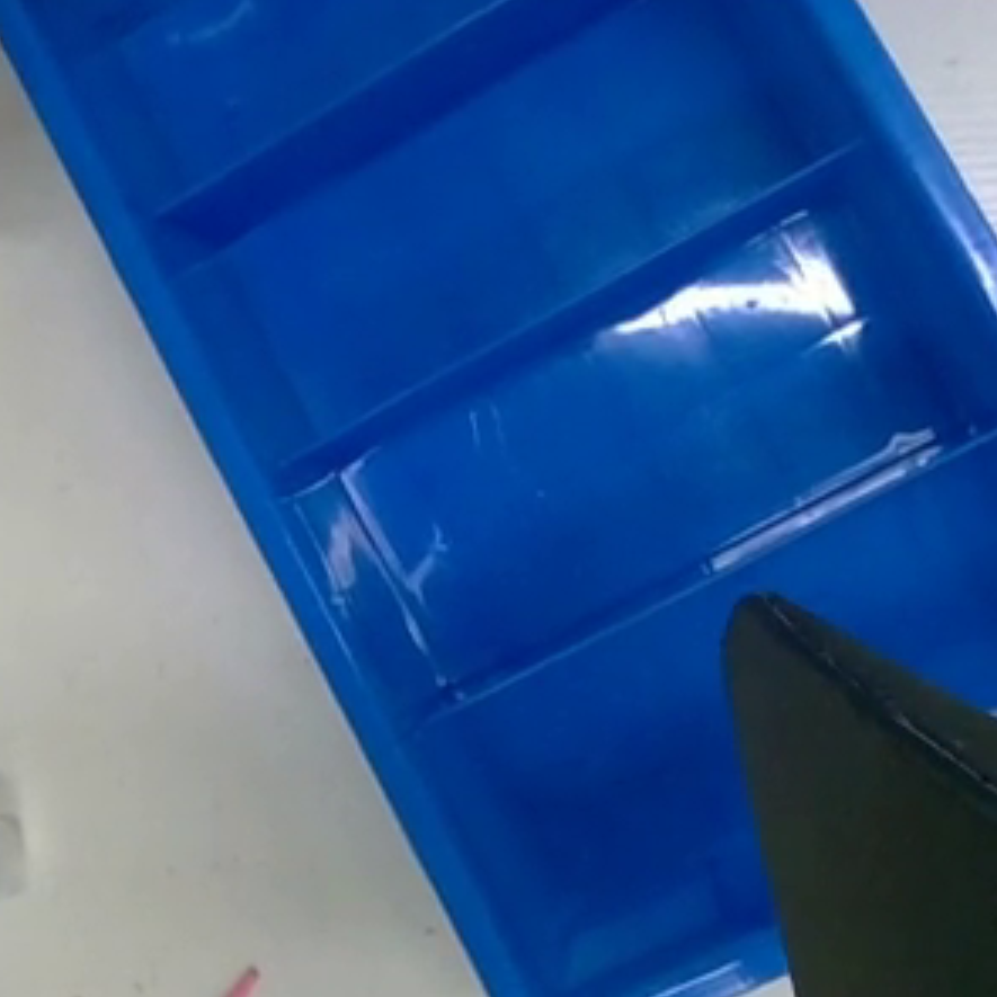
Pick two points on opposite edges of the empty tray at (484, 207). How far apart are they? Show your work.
True size ≈ 19.3 cm
Opposite edges: (238, 500), (938, 140)
Apparent size = sqrt((938 - 238)^2 + (500 - 140)^2) = 787 px
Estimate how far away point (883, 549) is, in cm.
39.2
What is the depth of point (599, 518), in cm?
41.2
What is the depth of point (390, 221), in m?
0.43
